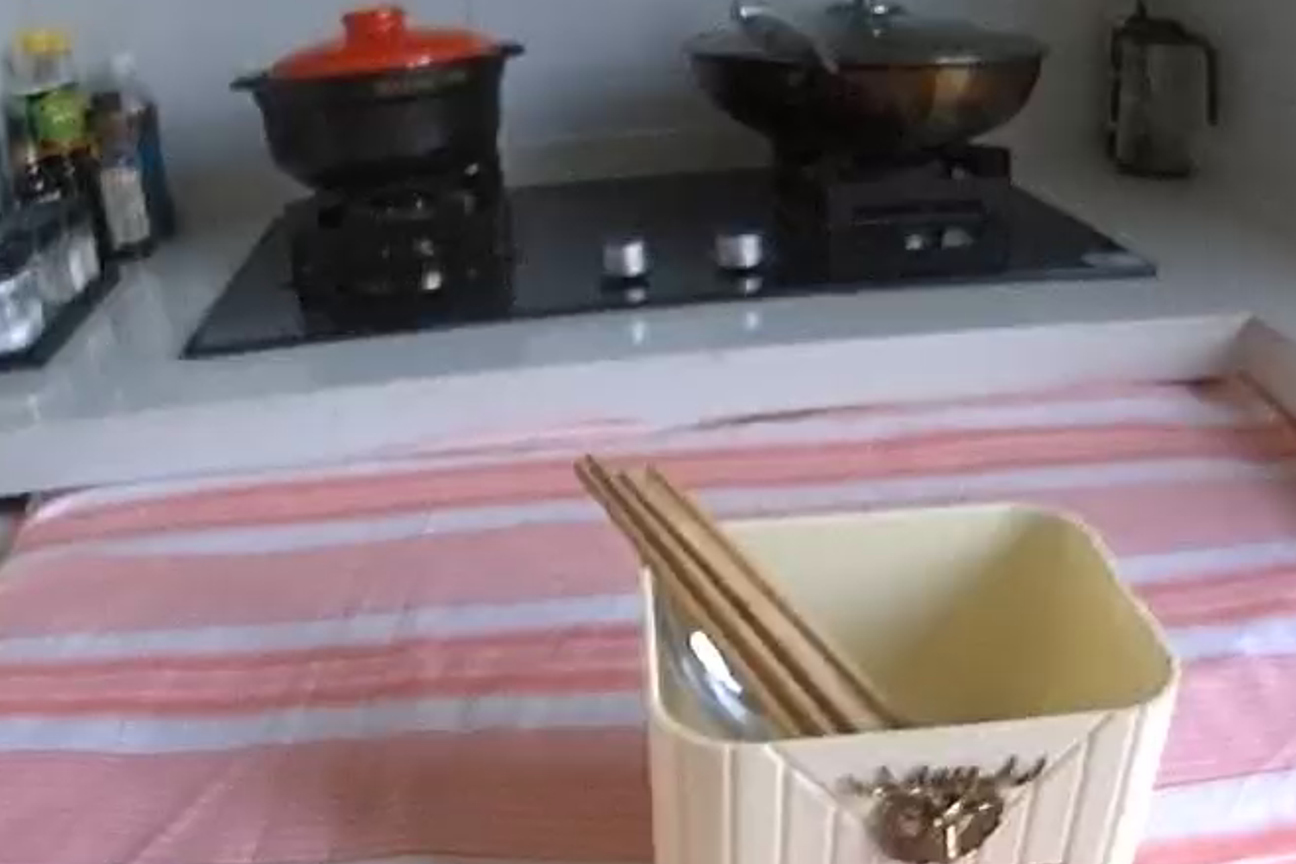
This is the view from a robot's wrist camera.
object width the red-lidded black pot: 0.197 m.
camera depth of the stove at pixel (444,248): 0.972 m.
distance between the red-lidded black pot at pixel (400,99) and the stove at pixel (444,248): 0.129 m.
